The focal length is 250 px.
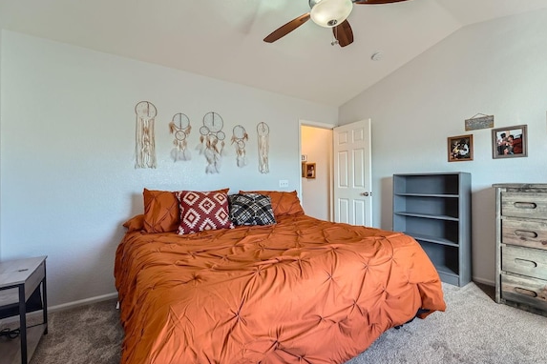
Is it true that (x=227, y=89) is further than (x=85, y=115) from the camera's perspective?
Yes

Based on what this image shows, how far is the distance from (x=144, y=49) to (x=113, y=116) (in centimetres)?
74

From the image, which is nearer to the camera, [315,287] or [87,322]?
[315,287]

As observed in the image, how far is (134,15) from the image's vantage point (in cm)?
216

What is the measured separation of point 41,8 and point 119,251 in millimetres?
2036

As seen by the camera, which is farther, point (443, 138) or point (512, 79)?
point (443, 138)

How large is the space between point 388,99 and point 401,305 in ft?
9.50

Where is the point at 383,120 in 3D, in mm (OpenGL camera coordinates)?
(1614, 901, -3577)

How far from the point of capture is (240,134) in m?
3.25

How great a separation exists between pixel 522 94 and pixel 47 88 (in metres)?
4.47

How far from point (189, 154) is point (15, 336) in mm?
1917

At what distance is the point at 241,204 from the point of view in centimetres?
252

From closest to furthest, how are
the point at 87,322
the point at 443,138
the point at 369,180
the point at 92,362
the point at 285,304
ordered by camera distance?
the point at 285,304 < the point at 92,362 < the point at 87,322 < the point at 443,138 < the point at 369,180

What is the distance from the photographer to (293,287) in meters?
1.17

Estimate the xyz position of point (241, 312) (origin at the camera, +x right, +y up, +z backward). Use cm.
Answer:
(-13, -53, -103)

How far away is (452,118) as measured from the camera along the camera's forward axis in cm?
288

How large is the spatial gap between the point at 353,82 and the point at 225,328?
3.53 metres

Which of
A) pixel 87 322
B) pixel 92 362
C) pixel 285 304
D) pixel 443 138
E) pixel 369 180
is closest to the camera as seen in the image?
pixel 285 304

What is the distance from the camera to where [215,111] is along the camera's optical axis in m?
3.08

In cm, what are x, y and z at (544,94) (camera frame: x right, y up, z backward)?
(257, 83, -224)

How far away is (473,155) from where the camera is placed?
2.69 meters

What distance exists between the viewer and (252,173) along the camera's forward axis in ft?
11.0

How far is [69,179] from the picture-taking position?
237cm
